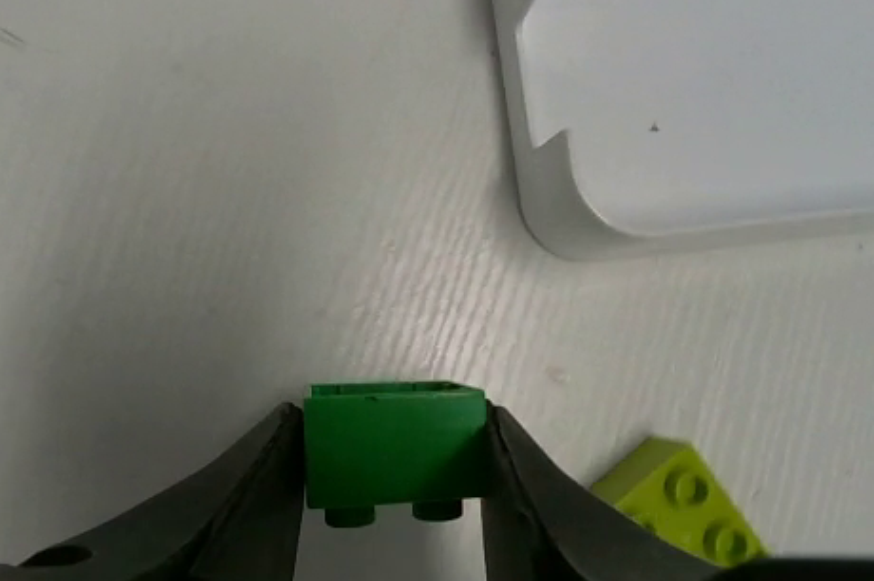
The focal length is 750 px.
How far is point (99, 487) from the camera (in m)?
0.170
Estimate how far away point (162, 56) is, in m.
0.177
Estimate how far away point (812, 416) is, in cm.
19.9
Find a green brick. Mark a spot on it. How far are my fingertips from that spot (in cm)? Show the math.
Where the fingertips would meet: pixel (394, 424), depth ~ 14.9 cm
Green brick: pixel (664, 487), depth ~ 17.2 cm
Forward = object depth - fingertip depth = 17.2 - 14.9 = 2.3 cm
Right of the fingertips ~ 6.1 cm
Down from the fingertips ~ 1.7 cm
Distance = sqrt(forward**2 + right**2 + down**2) = sqrt(2.3**2 + 6.1**2 + 1.7**2) = 6.7 cm
